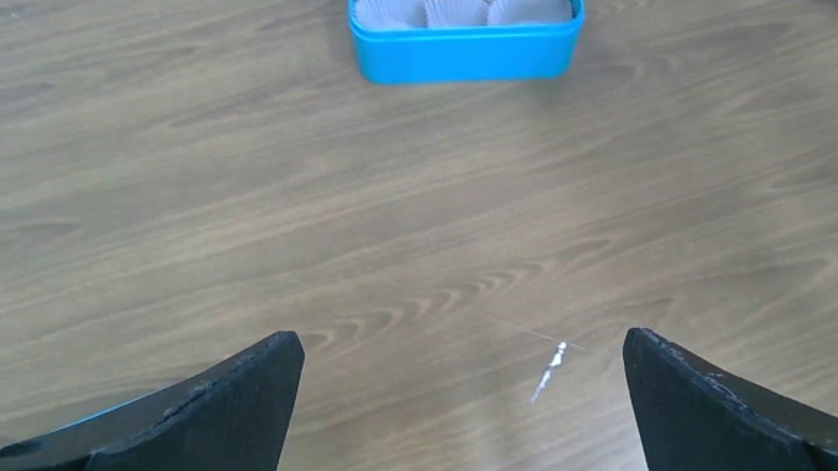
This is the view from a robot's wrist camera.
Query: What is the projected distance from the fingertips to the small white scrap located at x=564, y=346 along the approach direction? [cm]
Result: 14.1 centimeters
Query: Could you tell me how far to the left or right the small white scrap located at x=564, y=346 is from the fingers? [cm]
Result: right by 7.3 centimeters
